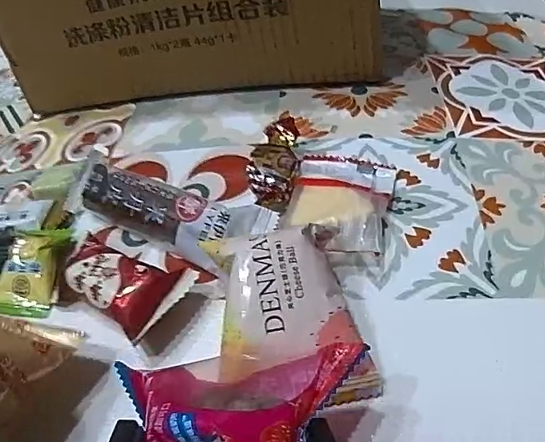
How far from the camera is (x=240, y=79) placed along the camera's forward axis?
0.285 meters

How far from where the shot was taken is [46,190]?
0.235 m

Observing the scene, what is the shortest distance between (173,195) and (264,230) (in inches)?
1.62

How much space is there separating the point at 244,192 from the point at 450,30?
222mm

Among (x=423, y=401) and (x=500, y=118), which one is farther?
(x=500, y=118)

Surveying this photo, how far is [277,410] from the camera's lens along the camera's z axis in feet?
0.348

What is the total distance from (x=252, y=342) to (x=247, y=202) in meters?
0.086

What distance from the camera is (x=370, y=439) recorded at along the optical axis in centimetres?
13.7

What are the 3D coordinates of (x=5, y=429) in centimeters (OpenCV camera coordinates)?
(-9.7, 7.4, 14.9)

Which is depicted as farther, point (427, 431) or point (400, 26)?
point (400, 26)

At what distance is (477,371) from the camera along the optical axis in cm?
14.8

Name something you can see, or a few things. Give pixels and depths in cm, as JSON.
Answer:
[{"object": "pink snack packet", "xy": [230, 429], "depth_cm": 10.3}, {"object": "Denma cheese ball bag", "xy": [278, 301], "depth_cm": 15.1}]

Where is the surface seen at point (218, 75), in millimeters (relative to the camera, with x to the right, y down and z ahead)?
(-30, -87, 284)

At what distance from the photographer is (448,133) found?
0.239 m

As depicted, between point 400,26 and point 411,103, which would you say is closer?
point 411,103

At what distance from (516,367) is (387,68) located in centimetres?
20.6

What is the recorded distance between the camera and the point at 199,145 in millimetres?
258

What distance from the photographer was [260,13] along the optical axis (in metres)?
0.252
